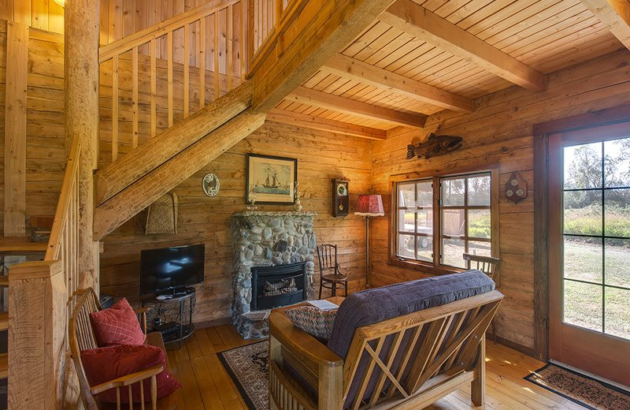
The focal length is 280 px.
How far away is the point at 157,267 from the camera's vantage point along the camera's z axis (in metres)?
2.99

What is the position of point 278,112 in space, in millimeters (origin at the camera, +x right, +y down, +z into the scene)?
(-501, -1265, 3891)

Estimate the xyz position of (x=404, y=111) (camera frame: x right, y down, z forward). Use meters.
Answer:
(1.27, -1.32, 4.03)

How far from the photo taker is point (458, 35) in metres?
2.17

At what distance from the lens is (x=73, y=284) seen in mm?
1854

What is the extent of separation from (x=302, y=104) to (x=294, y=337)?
2.98 m

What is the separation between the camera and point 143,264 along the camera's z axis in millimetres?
2910

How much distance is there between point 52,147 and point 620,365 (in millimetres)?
5362

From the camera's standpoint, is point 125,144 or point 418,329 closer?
point 418,329

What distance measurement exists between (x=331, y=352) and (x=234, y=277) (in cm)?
240

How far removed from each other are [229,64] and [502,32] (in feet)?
7.58

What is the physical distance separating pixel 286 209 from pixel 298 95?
64.2 inches

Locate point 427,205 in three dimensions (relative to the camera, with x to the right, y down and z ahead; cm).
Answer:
(165, 1, 419)

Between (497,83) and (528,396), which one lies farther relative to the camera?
(497,83)

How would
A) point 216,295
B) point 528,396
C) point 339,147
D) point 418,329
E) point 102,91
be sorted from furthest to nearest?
1. point 339,147
2. point 216,295
3. point 102,91
4. point 528,396
5. point 418,329

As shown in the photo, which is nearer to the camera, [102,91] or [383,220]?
[102,91]

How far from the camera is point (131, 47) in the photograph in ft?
7.48

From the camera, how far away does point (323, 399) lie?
4.53ft

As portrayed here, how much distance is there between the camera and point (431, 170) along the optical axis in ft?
13.3

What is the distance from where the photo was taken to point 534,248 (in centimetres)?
292

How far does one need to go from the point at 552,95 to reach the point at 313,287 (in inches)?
145

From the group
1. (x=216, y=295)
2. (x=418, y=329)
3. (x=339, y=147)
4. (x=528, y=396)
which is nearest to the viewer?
(x=418, y=329)

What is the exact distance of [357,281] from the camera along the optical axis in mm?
4949
